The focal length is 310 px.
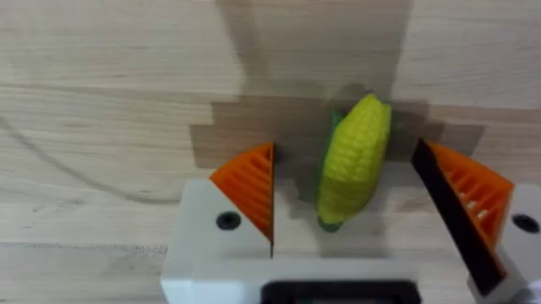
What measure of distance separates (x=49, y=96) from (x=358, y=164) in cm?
14.9

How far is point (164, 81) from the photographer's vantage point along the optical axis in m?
0.141

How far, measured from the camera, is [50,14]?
123mm

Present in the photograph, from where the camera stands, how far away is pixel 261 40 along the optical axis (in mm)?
130

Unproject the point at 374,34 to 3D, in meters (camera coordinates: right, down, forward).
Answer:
(0.045, -0.051, 0.131)

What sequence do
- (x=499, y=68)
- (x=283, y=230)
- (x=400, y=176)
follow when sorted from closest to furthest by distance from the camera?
(x=499, y=68) → (x=400, y=176) → (x=283, y=230)

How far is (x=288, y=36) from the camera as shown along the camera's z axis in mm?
130

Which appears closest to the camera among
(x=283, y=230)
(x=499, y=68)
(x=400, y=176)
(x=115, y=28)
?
(x=115, y=28)

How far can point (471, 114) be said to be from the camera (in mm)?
169

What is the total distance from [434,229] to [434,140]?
8.7 cm

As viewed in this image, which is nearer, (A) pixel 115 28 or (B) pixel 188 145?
(A) pixel 115 28

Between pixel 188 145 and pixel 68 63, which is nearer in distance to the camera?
pixel 68 63

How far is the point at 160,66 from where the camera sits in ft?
0.447

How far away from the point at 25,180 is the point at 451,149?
0.248 m

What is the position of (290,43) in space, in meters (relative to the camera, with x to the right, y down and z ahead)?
(0.010, -0.048, 0.132)

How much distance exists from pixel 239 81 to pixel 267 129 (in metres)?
0.033

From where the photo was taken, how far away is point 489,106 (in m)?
0.167

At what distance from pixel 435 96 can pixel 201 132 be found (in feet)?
0.404

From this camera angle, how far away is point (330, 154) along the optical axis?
15.2cm

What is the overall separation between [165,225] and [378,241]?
155 millimetres

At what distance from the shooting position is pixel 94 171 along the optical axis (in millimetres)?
177

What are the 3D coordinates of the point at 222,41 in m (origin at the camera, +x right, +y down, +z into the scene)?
(-0.019, -0.048, 0.130)

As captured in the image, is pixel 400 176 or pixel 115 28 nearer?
pixel 115 28
